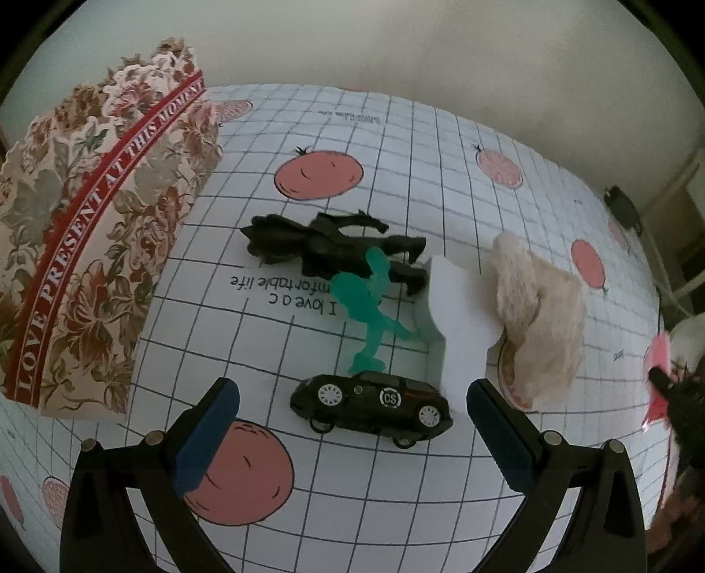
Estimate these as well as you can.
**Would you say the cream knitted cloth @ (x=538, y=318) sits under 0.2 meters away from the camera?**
Yes.

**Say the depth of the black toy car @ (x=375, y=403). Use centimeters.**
Approx. 10.8 centimeters.

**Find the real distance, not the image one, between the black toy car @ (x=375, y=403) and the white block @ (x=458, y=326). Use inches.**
Approx. 2.4 inches.

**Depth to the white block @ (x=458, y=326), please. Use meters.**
Approx. 0.135 meters.

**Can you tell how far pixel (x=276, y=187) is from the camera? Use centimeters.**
Approx. 18.8 centimeters.

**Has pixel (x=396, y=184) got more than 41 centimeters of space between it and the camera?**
No.

